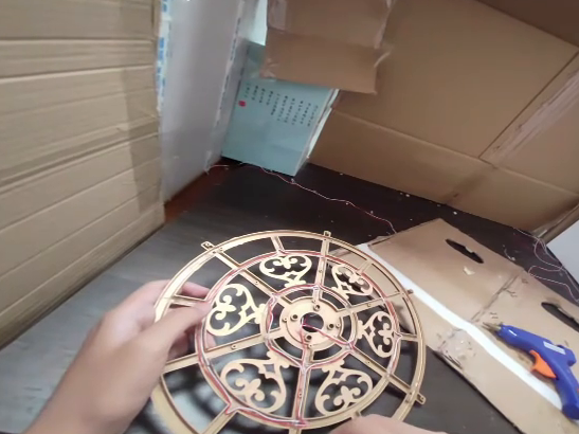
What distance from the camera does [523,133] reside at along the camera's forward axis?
53.5cm

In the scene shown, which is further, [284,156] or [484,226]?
[484,226]

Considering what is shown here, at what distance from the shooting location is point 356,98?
0.583 metres

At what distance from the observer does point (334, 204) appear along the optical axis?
1.992 ft

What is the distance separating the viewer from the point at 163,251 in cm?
41.9

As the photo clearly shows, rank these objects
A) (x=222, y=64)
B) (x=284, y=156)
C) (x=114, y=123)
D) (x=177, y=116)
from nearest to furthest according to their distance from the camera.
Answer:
1. (x=114, y=123)
2. (x=177, y=116)
3. (x=222, y=64)
4. (x=284, y=156)

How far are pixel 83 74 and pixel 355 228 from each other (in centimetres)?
40.3

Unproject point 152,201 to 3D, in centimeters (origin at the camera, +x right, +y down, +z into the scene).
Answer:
(-14.5, -2.5, 42.8)

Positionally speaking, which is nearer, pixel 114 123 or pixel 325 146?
pixel 114 123

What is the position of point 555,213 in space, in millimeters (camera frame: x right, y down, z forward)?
(607, -8, 656)

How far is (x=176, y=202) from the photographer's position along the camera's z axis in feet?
1.718

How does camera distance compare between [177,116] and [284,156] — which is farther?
[284,156]

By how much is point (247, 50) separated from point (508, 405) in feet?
2.208

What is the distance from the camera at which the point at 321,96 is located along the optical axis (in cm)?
53.4

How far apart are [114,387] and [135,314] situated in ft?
0.203

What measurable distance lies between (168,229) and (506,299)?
0.495m

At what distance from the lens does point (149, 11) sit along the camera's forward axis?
282mm

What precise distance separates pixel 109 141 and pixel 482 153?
0.595 m

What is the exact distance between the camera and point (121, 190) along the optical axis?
364mm

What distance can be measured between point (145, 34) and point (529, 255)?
0.762m

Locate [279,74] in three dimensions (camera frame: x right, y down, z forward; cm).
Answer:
(-1.2, -28.6, 51.2)

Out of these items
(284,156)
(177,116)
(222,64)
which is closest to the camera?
(177,116)

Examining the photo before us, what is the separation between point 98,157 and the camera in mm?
316
